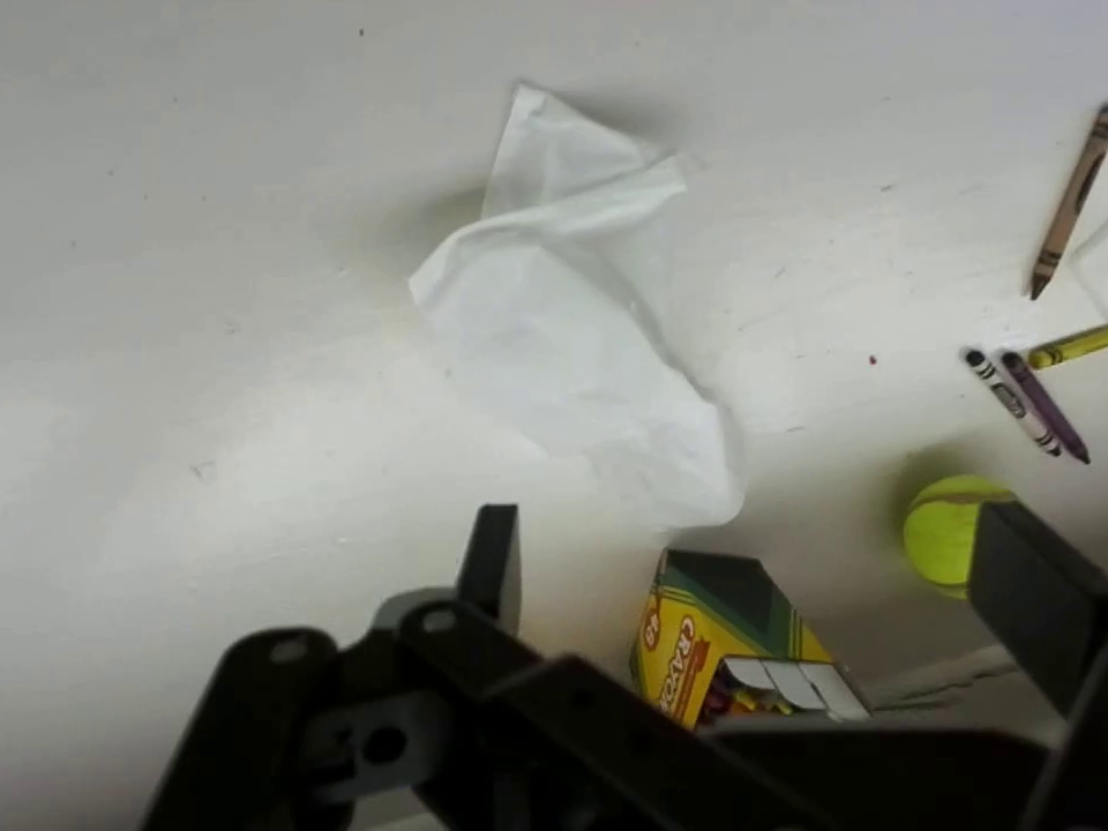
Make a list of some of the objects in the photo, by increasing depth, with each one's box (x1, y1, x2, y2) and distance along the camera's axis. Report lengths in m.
1. white tissue: [410, 87, 744, 527]; 0.334 m
2. yellow crayon box: [630, 549, 869, 728]; 0.369 m
3. purple crayon: [964, 350, 1062, 457]; 0.427 m
4. purple crayon: [1001, 352, 1091, 464]; 0.432 m

